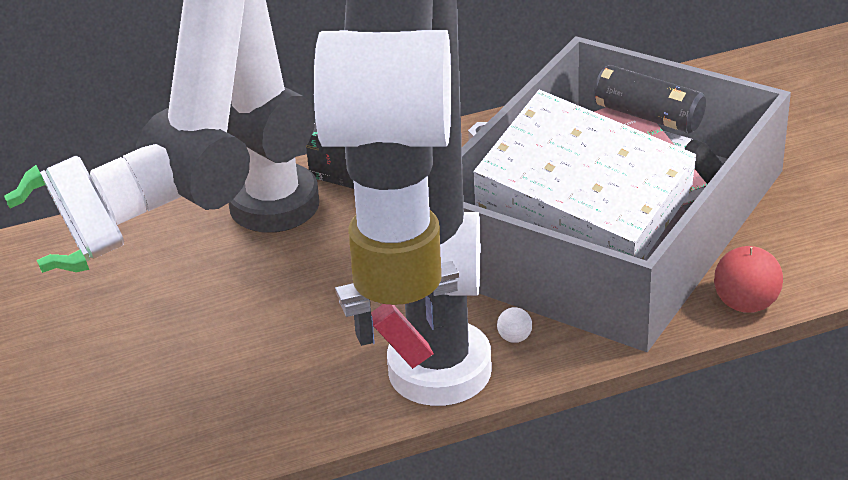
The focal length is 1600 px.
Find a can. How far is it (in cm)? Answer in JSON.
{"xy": [650, 98], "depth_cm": 198.2}
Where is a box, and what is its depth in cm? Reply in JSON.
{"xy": [585, 176], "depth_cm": 183.9}
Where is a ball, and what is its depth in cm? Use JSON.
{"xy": [514, 325], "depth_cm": 179.1}
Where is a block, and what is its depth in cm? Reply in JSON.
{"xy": [401, 335], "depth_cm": 133.4}
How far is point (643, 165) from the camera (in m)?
1.845
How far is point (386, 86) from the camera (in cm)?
116.4
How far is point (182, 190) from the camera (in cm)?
176.4
